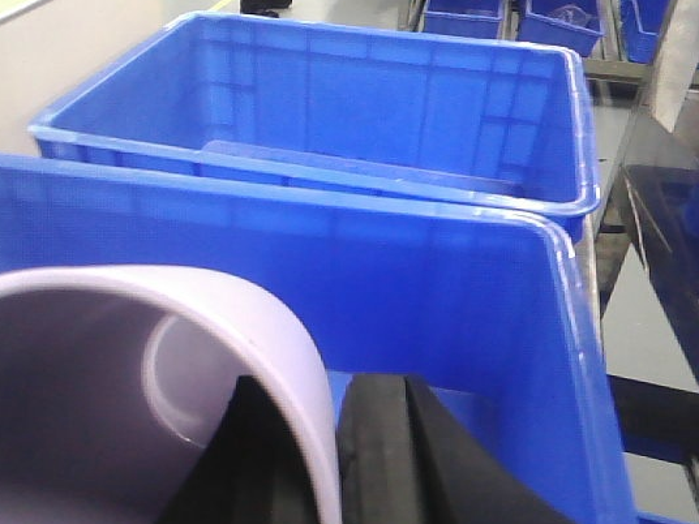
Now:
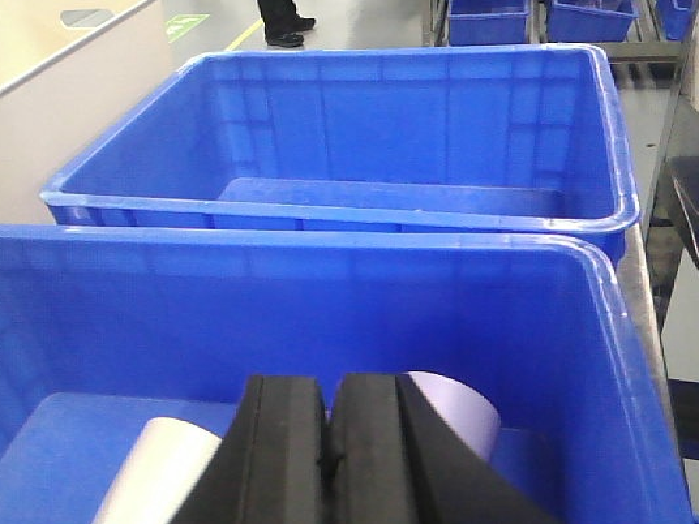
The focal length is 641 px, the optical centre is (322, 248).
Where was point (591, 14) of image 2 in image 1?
[561, 28]
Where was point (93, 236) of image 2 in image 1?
[82, 172]
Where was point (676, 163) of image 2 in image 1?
[631, 170]
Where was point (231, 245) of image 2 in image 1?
[219, 194]
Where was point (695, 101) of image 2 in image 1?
[656, 112]
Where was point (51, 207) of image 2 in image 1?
[38, 141]
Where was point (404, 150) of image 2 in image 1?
[381, 130]
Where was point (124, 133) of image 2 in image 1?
[113, 79]
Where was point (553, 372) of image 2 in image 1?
[506, 340]
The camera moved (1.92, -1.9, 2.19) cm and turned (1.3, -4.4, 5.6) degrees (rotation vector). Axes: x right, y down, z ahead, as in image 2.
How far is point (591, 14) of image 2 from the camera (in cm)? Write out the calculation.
In image 1: (561, 28)
Lens distortion: small
Without the rotation = (561, 28) rotated by (-1.3, 4.4, -5.6) degrees = (594, 12)
Shift in x = 594 - 591 = 3 px, too small to triangulate
Estimated depth: about 243.6 cm
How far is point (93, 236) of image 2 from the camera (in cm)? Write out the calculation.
In image 1: (82, 172)
Lens distortion: small
Without the rotation = (82, 172) rotated by (-1.3, 4.4, -5.6) degrees = (132, 209)
Shift in x = 132 - 93 = 39 px
Pixels from centre = 132 - 322 = -190 px
Depth = (focal length * move right - pixels from centre * move ahead) / shift = (641 * 1.92 - (-190) * 2.19) / 39 = (1230.72 - (-416.1)) / 39 = 1646.82 / 39 = 42.2 cm
